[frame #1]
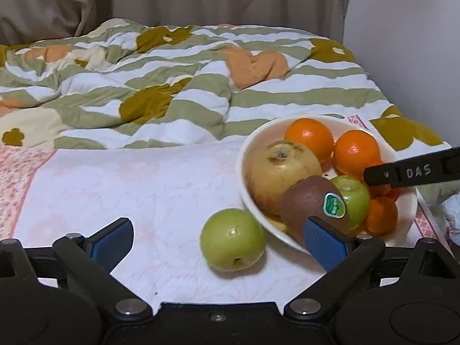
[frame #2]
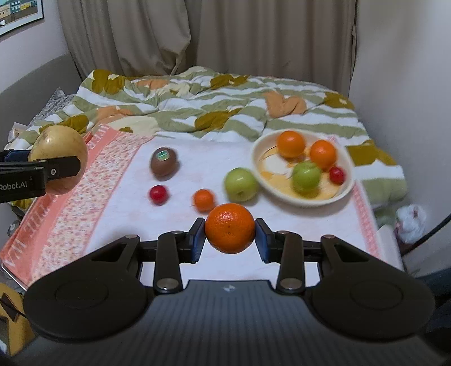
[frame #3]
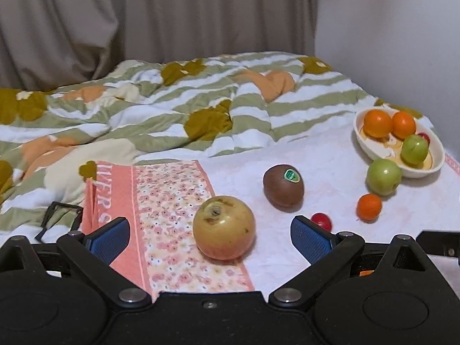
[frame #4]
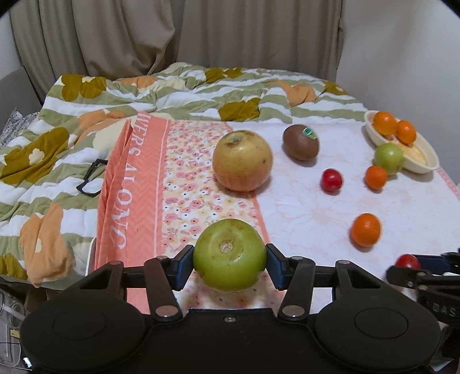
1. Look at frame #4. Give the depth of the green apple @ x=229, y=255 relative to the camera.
Maybe 0.124 m.
